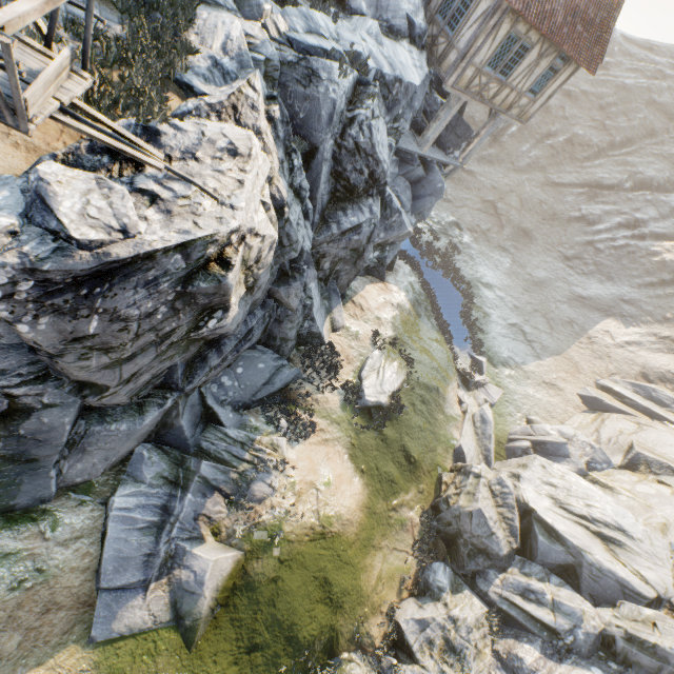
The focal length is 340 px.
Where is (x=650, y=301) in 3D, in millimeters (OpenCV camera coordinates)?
(27092, -3051, 29141)

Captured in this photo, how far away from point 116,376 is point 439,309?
2068cm

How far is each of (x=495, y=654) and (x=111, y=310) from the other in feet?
49.6

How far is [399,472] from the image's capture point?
46.8ft

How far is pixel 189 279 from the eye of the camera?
4.93 metres

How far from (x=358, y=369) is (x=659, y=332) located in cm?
2861

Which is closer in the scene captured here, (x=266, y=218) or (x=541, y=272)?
(x=266, y=218)

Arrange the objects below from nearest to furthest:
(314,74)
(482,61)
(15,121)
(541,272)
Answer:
(15,121) < (314,74) < (482,61) < (541,272)

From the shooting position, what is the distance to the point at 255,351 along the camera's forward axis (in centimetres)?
1084

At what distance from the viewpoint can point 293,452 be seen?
11469mm

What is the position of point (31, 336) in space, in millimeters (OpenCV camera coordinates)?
(-3699, -6, 4074)

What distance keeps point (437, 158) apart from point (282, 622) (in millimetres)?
20592

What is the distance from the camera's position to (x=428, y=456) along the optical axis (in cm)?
1558

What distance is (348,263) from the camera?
45.9 feet

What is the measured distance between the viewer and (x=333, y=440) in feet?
42.2

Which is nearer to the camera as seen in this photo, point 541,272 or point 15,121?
point 15,121

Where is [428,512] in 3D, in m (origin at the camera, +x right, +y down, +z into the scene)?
(3.78, 7.28, 13.99)

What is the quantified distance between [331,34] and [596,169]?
3748 cm

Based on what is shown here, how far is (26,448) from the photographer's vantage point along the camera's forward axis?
5.74 meters

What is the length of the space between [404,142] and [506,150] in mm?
23590

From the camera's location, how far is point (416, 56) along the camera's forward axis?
13.6m

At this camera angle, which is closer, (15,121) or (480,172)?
(15,121)

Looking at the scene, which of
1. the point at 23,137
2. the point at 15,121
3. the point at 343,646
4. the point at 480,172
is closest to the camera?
the point at 15,121
